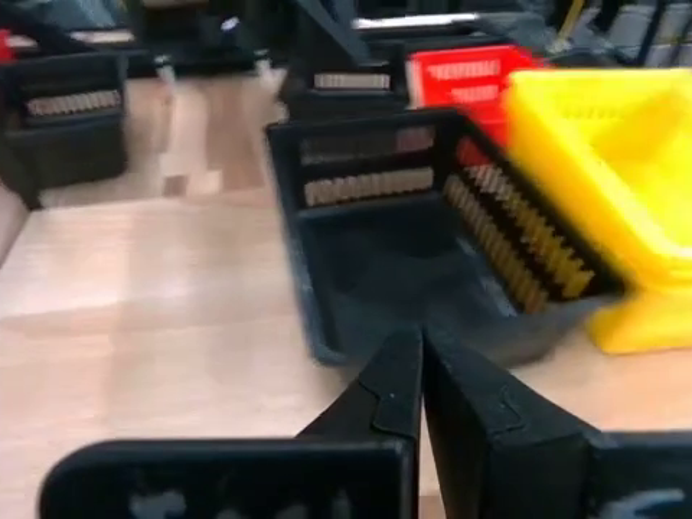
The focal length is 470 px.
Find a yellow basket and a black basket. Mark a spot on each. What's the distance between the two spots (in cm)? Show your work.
Yellow basket: pixel (685, 179), depth: about 27.2 cm
Black basket: pixel (426, 231), depth: about 27.4 cm
Offset across the image: about 15.4 cm
Depth offset = 27.4 - 27.2 = 0.2 cm
Distance = sqrt(offset across the image^2 + depth offset^2) = sqrt(15.4^2 + 0.2^2) = 15.4 cm
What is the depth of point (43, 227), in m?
0.259
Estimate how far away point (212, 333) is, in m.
0.214
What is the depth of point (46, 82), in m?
0.434
